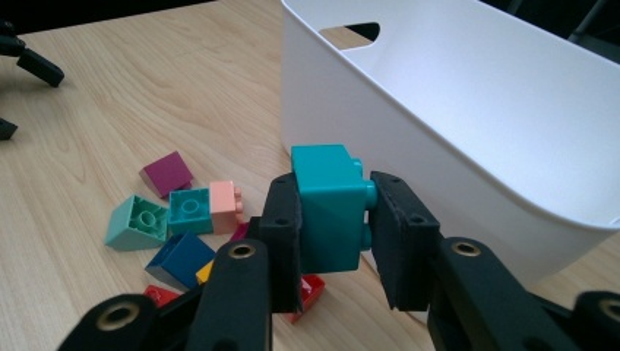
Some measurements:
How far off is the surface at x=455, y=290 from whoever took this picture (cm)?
~6.2 cm
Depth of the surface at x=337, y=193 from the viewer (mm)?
~92 mm
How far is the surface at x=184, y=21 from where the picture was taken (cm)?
~51.6 cm
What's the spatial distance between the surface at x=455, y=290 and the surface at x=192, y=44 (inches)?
~19.7 in
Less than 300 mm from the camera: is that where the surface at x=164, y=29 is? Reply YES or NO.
NO
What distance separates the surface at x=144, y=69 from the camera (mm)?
~409 mm
